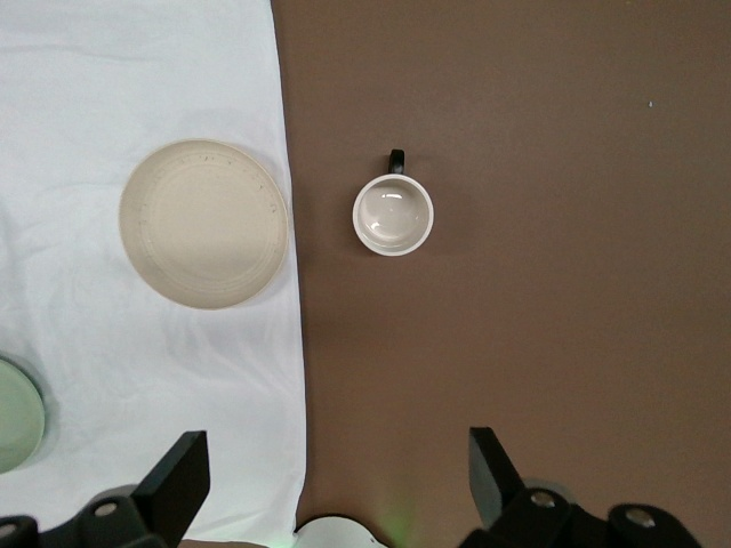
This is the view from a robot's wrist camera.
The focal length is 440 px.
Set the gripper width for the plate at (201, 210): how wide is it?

approx. 227 millimeters

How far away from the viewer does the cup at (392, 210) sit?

approx. 593 millimeters

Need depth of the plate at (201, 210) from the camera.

approx. 597 millimeters

